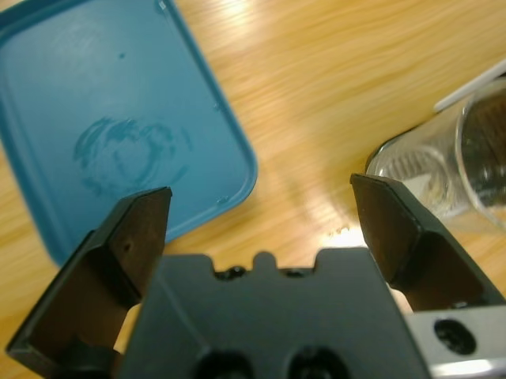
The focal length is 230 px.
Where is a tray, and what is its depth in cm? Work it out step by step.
Location: (115, 110)
Opposite edges: (8, 158), (210, 72)
Size in pixels = sqrt((210 - 8)**2 + (158 - 72)**2) = 220 px
Real size ~ 17.2 cm
Distance from the camera = focal length * real size / size in pixels = 230 * 17.2 / 220 = 18.0 cm
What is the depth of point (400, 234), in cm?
8.1
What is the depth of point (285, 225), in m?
0.198
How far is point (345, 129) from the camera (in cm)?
21.1
